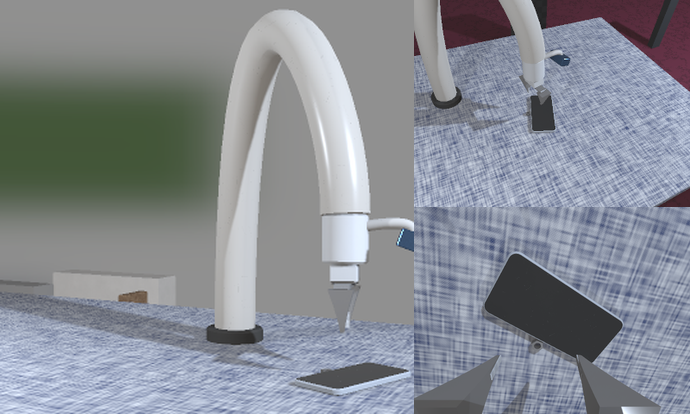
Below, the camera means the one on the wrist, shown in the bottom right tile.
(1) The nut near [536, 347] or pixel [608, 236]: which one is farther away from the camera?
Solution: the nut near [536, 347]
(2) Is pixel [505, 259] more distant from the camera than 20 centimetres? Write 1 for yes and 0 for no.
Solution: 0
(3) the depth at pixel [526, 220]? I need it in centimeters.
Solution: about 14.0 centimetres
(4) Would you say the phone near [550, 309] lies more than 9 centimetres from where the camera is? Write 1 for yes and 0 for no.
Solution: 1
